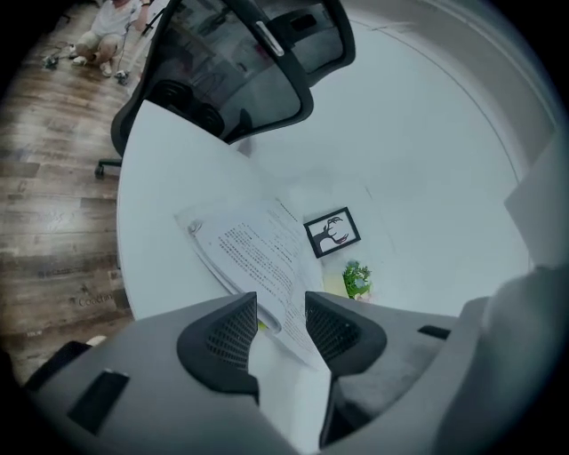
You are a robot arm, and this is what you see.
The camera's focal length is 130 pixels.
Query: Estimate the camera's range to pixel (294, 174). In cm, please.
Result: 63 cm
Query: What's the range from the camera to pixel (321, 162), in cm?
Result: 58 cm
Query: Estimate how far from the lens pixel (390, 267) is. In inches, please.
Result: 18 in
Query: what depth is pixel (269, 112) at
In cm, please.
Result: 34 cm
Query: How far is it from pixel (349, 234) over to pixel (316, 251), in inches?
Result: 6 in
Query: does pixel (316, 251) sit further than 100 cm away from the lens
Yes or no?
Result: no
